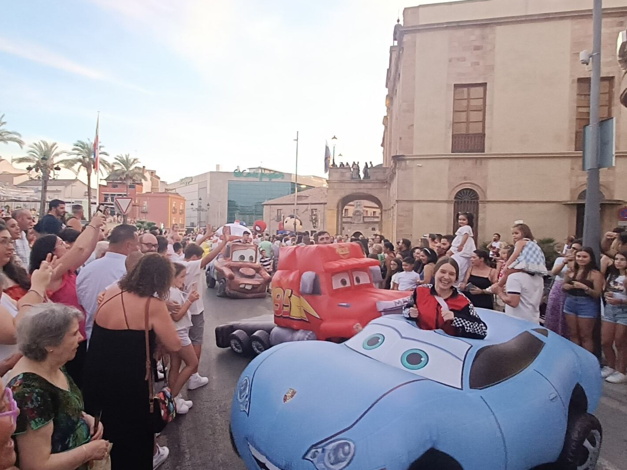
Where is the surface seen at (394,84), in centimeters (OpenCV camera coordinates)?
(527, -976, 3116)

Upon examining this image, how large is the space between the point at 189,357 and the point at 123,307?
0.93 meters

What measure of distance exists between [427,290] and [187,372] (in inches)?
91.7

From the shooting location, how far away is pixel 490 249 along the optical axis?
50.6 ft

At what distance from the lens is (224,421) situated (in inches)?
191

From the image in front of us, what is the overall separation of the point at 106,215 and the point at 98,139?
24.9 m

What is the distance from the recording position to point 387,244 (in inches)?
479

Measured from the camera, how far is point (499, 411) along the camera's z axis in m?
3.01

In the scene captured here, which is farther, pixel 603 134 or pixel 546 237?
pixel 546 237

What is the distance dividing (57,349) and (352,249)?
559 cm

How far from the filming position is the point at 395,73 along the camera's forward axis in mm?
30503

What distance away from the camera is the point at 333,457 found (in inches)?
99.3

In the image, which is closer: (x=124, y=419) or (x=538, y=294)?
(x=124, y=419)

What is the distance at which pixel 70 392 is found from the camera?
2.19m

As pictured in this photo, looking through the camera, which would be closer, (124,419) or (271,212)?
(124,419)

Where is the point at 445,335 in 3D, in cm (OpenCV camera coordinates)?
(95, 73, 347)

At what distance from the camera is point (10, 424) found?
147cm

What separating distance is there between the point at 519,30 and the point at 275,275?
21240mm

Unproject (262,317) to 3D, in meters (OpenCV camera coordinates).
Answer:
(-0.87, 1.40, 7.96)

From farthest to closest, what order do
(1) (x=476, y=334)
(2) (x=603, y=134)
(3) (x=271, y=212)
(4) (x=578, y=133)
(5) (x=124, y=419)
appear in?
(3) (x=271, y=212) > (4) (x=578, y=133) > (2) (x=603, y=134) > (1) (x=476, y=334) > (5) (x=124, y=419)

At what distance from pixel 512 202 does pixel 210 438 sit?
2133 cm

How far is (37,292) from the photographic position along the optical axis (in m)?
3.23

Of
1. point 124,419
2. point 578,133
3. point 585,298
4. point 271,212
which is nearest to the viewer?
point 124,419
